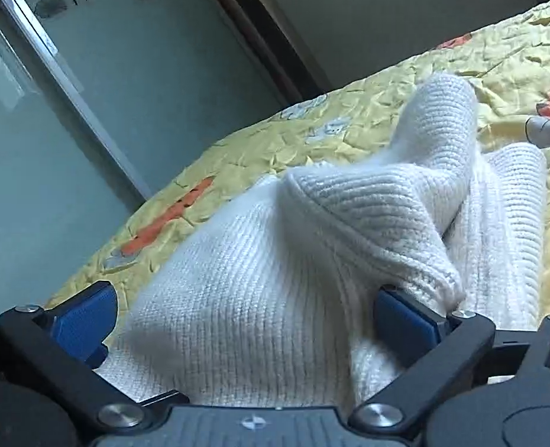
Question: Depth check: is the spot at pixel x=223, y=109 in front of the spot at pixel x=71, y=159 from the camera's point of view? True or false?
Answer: false

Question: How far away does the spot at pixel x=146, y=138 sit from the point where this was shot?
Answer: 1.24 m

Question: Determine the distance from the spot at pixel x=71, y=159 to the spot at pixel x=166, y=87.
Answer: 0.42 m

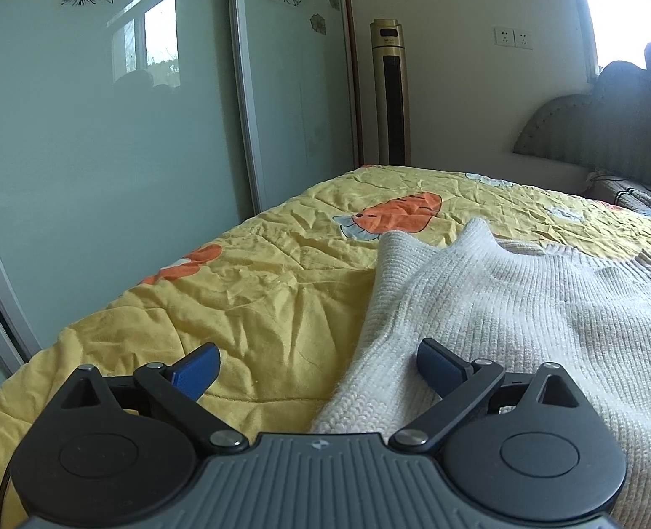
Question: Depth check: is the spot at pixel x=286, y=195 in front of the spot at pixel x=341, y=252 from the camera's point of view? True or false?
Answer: false

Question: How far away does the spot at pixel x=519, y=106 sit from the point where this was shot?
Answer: 1.06 m

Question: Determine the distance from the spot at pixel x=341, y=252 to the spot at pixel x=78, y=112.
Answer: 0.56 m

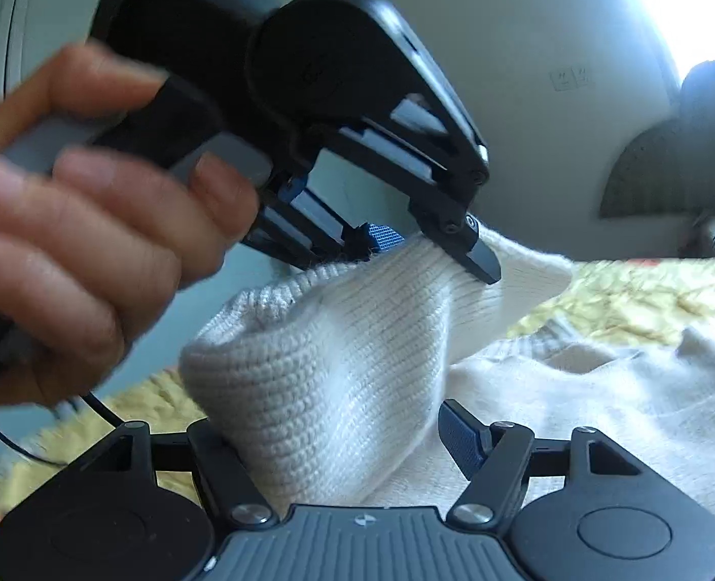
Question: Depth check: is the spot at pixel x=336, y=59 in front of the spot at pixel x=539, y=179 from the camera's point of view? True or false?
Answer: true

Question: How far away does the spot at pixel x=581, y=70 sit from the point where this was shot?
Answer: 1.07 m

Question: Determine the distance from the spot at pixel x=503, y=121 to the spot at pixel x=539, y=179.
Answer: 0.28 m

